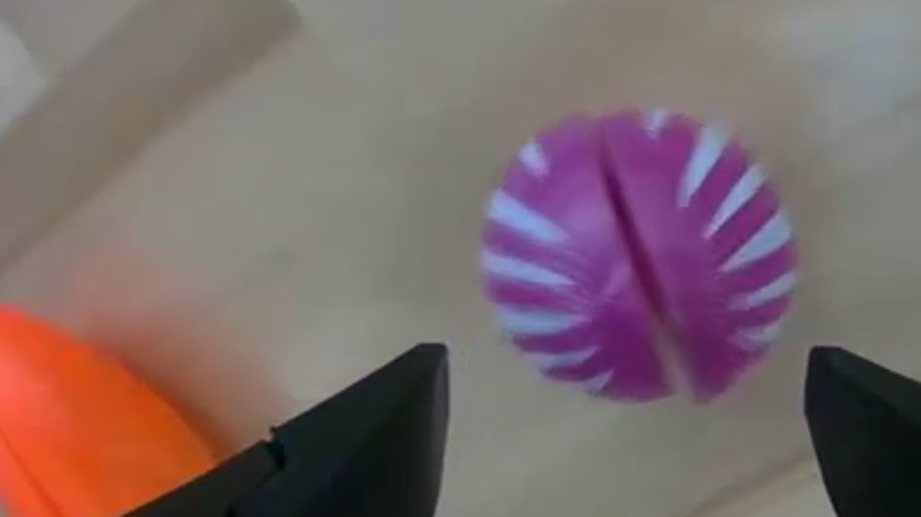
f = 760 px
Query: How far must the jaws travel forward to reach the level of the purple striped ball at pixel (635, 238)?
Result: Approx. 2.7 cm
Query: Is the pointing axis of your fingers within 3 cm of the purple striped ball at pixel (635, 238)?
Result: Yes
